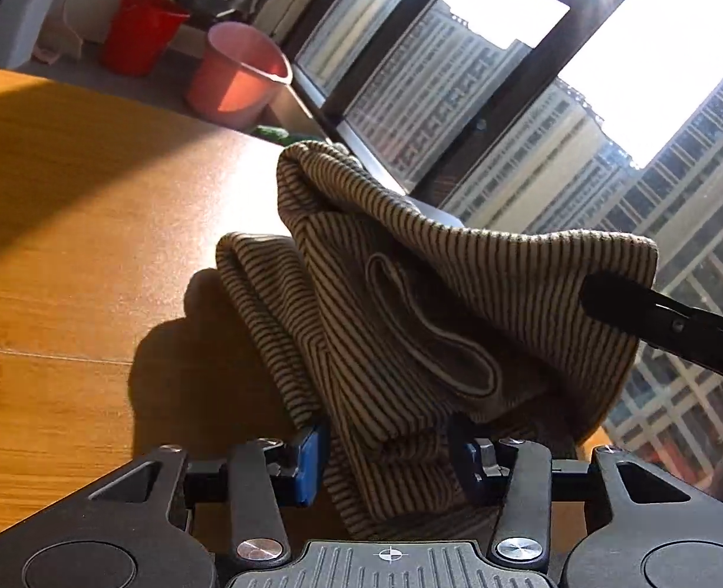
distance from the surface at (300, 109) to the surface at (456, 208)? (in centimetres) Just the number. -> 88.5
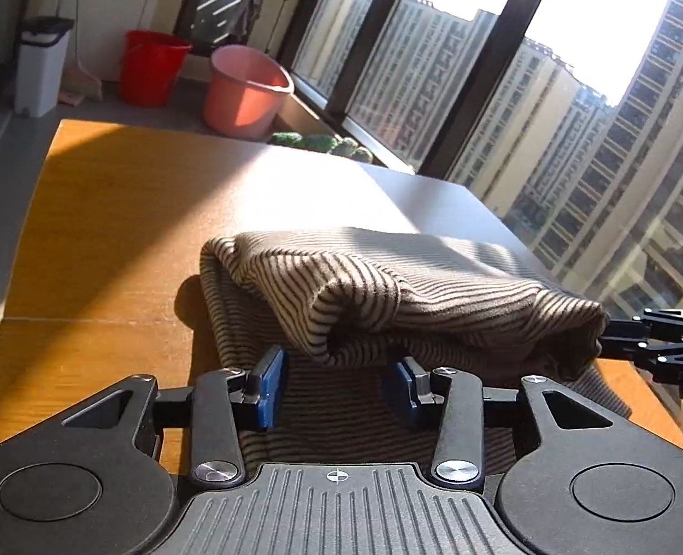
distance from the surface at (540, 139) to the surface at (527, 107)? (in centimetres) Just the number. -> 11.3
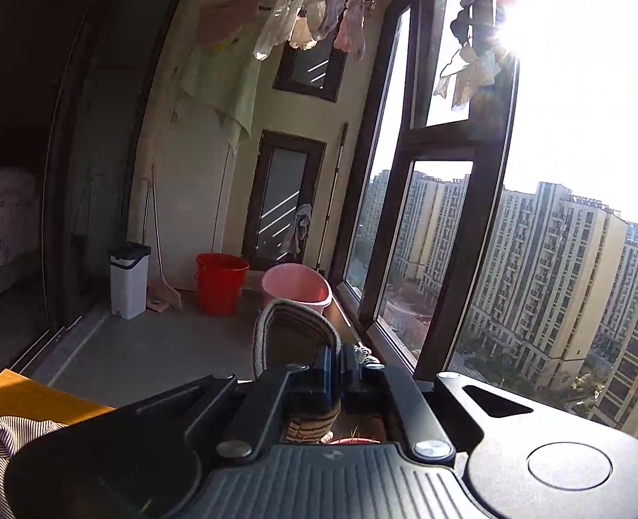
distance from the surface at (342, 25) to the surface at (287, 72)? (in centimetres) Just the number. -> 127.6
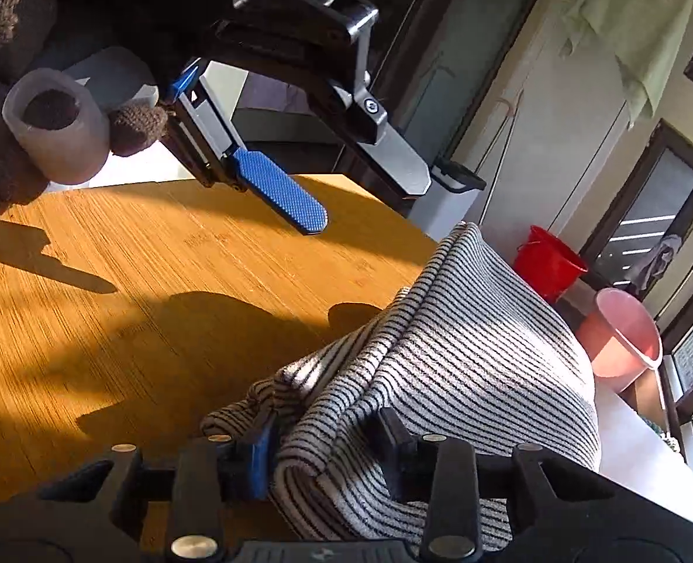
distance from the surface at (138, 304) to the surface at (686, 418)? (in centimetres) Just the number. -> 182.7
